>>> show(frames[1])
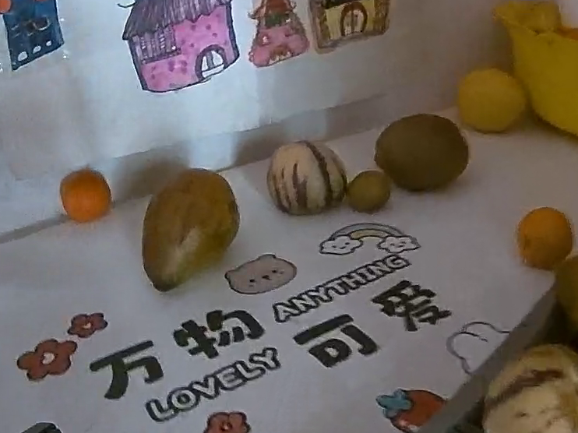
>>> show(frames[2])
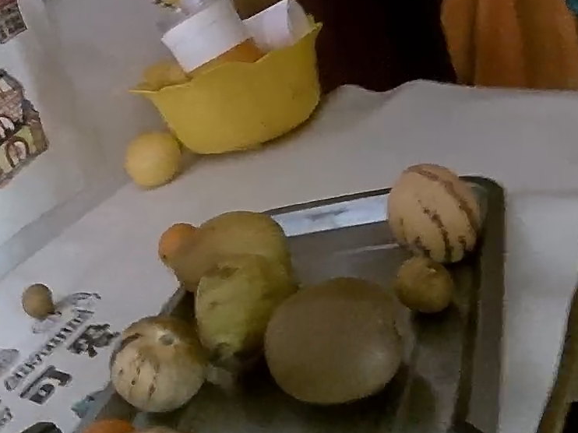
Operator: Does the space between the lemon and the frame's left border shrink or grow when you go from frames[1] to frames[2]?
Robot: shrink
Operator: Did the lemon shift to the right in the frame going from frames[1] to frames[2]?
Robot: no
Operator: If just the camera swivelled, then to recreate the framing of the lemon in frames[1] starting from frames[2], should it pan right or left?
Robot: left
